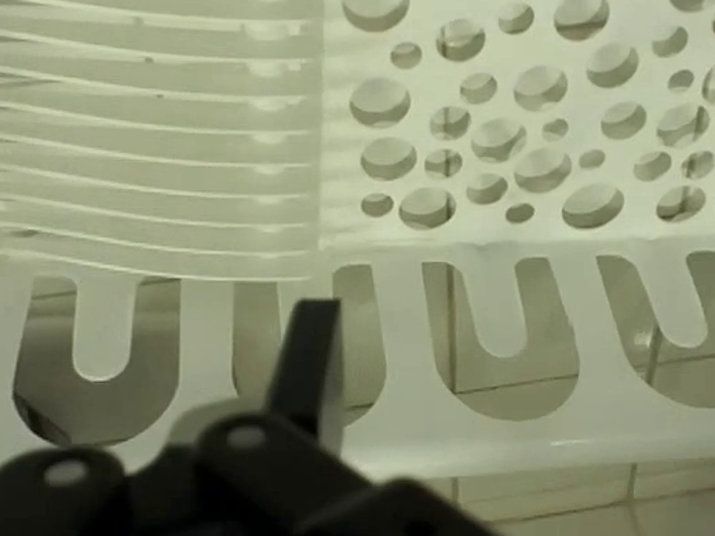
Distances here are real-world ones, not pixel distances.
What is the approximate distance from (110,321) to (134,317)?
0.51 inches

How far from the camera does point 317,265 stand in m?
0.433

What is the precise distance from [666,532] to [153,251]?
0.406 metres

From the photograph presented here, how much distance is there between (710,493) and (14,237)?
467 millimetres

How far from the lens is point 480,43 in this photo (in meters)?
0.386

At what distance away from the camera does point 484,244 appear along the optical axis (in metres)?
0.455

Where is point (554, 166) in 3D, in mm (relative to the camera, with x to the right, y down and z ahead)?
(86, -44, 433)

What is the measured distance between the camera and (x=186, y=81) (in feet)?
1.211

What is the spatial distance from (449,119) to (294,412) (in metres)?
0.304

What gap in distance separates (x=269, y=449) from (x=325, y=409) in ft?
0.061

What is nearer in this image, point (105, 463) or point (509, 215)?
point (105, 463)

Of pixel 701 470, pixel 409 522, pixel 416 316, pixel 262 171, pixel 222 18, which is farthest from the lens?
pixel 701 470

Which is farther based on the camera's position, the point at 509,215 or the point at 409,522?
the point at 509,215

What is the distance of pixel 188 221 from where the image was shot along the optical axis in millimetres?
402

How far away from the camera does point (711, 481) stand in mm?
648

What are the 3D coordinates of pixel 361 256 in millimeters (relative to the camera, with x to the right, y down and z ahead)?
(2, -5, 447)

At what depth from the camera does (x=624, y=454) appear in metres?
0.395

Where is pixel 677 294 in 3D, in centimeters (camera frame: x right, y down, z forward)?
(14.4, 1.2, 44.8)

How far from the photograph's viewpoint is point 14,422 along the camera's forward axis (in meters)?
0.388

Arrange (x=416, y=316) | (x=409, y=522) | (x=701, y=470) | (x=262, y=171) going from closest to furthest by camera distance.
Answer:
1. (x=409, y=522)
2. (x=262, y=171)
3. (x=416, y=316)
4. (x=701, y=470)

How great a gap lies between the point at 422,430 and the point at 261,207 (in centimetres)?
10.7

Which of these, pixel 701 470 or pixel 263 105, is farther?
pixel 701 470

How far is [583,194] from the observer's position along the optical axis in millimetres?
446
